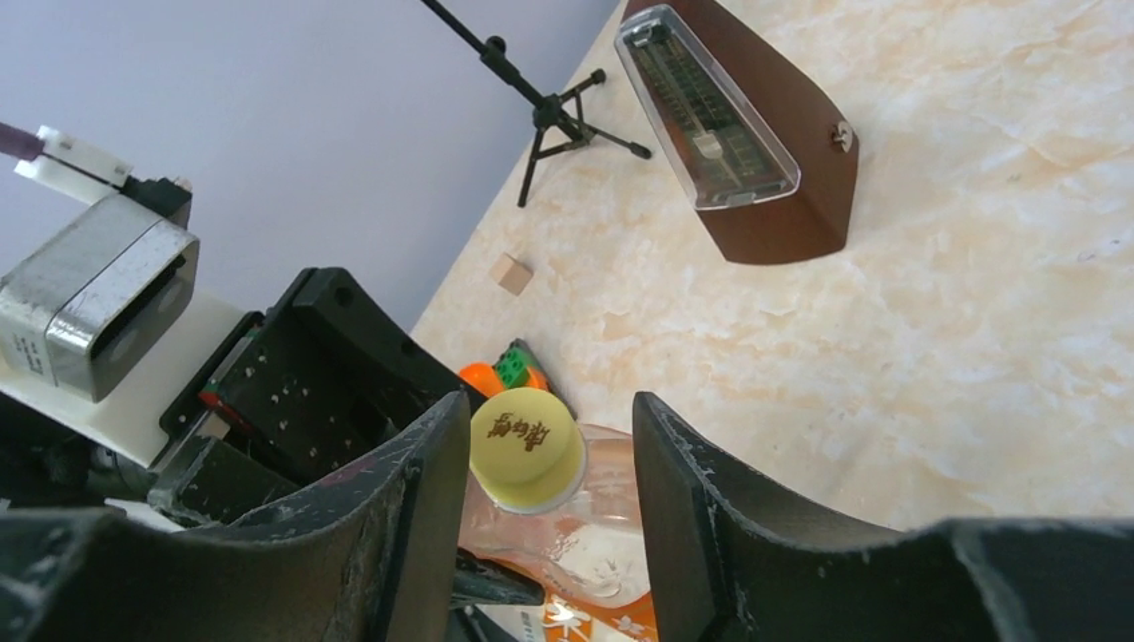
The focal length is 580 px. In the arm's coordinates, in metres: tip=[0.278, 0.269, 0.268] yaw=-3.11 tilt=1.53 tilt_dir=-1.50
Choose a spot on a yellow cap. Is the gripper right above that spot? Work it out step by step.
Yellow cap: pixel (530, 451)
Spot straight below the gripper: (551, 404)
Offset right in the picture ≈ -0.005 m
Offset up in the picture ≈ -0.012 m
Picture right, in the arm's axes = (cos(yaw), sin(yaw)) = (cos(-3.11), sin(-3.11)) = (-1.000, -0.032)
Picture up, in the arm's axes = (-sin(yaw), cos(yaw)) = (0.032, -1.000)
Move = offset right * picture right + offset up * picture up = -0.005 * (-1.000, -0.032) + (-0.012) * (0.032, -1.000) = (0.005, 0.012) m
Target = tip + move = (0.278, 0.269) + (0.005, 0.012) = (0.283, 0.281) m
Distance to move = sqrt(0.005^2 + 0.012^2) = 0.013 m
Lined up (within 0.02 m)? 0.013 < 0.02, so yes
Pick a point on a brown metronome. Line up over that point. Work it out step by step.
Brown metronome: pixel (749, 126)
Spot straight below the gripper: (551, 404)
Offset right in the picture ≈ 0.042 m
Offset up in the picture ≈ 0.224 m
Picture right, in the arm's axes = (cos(yaw), sin(yaw)) = (cos(-3.11), sin(-3.11)) = (-1.000, -0.032)
Picture up, in the arm's axes = (-sin(yaw), cos(yaw)) = (0.032, -1.000)
Move = offset right * picture right + offset up * picture up = 0.042 * (-1.000, -0.032) + 0.224 * (0.032, -1.000) = (-0.035, -0.225) m
Target = tip + move = (0.278, 0.269) + (-0.035, -0.225) = (0.243, 0.044) m
Distance to move = sqrt((-0.035)^2 + (-0.225)^2) = 0.228 m
Lined up before moving (within 0.02 m)? 0.228 >= 0.02, so no
